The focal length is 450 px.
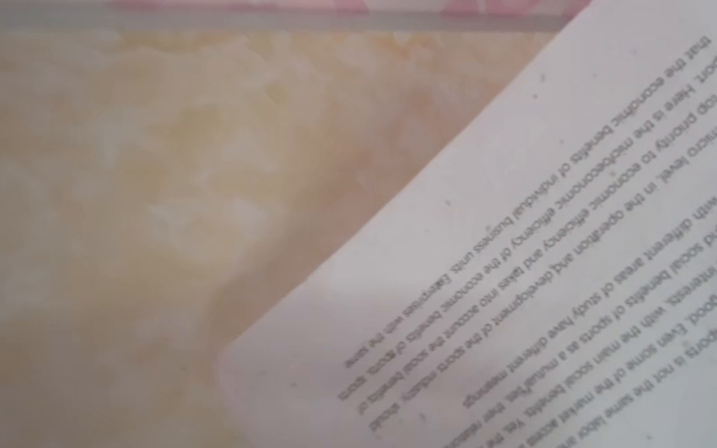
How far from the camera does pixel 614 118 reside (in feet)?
0.43

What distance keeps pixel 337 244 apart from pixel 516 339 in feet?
0.26

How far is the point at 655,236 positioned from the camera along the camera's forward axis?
12.6cm

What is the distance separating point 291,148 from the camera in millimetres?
210

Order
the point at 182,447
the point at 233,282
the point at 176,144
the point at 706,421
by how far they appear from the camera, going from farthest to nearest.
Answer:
the point at 176,144
the point at 233,282
the point at 182,447
the point at 706,421

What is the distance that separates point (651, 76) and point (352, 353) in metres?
0.13

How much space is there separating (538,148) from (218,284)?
0.391ft

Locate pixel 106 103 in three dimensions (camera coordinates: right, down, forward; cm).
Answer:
(-9.3, -4.2, 20.2)

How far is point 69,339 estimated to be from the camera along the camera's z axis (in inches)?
6.17

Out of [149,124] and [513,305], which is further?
[149,124]

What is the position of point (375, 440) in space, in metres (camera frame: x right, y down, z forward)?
(0.006, 0.070, 0.153)

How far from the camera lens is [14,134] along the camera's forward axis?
0.617 ft

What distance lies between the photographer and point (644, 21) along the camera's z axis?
0.13m

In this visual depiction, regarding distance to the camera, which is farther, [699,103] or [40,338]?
[40,338]

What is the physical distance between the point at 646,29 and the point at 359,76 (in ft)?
0.46

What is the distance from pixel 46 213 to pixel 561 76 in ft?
0.57

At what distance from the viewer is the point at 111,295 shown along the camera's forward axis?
166mm

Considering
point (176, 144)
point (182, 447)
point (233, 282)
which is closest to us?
point (182, 447)

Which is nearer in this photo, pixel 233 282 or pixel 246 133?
pixel 233 282

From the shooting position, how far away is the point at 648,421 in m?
0.12

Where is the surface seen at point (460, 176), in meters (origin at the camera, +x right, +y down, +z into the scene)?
(0.036, -0.015, 0.154)

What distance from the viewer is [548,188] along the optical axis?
0.14 meters
